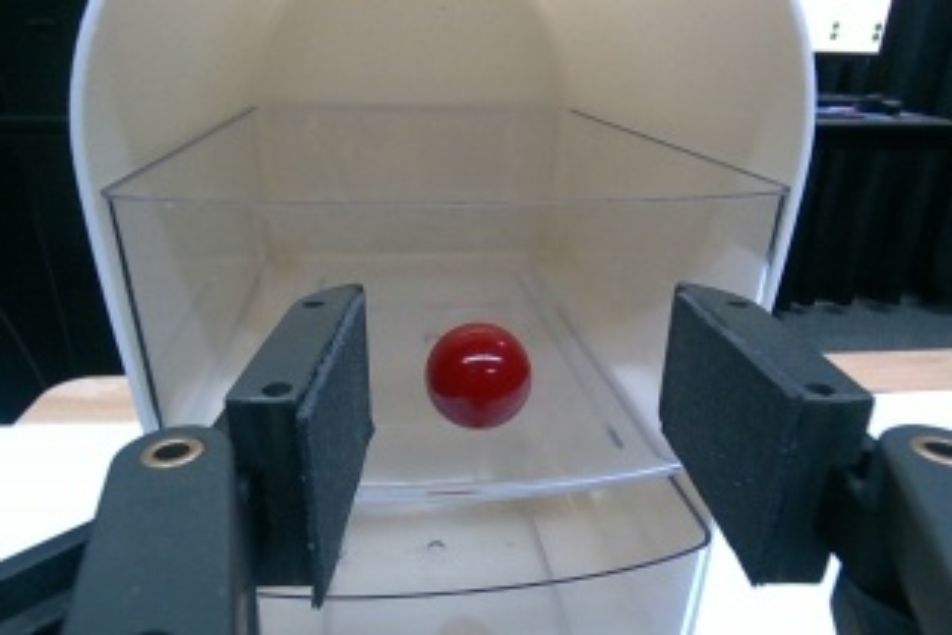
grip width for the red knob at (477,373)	1.6 cm.
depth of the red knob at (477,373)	10.4 cm.
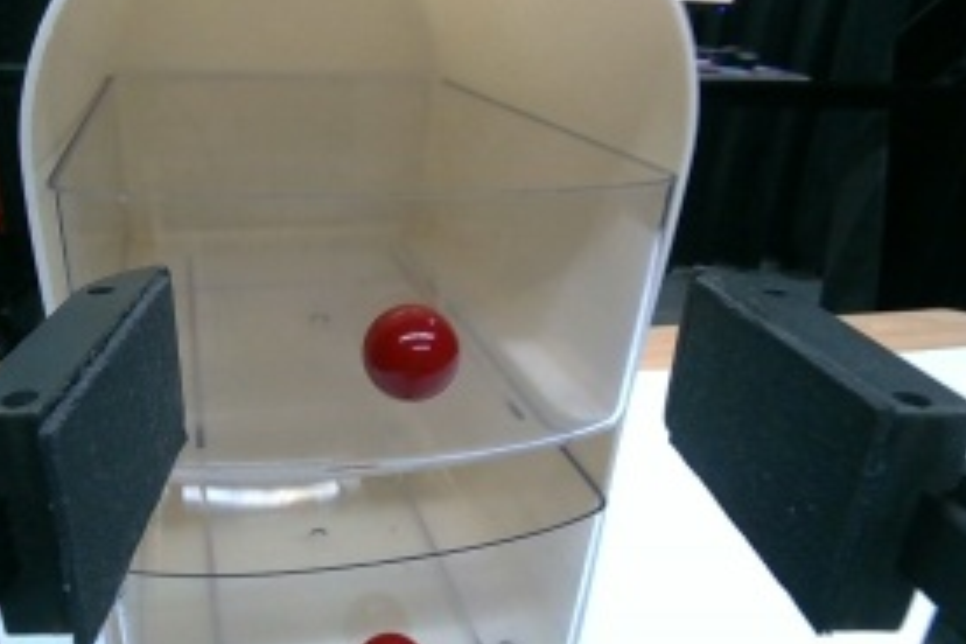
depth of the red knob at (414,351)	13.1 cm.
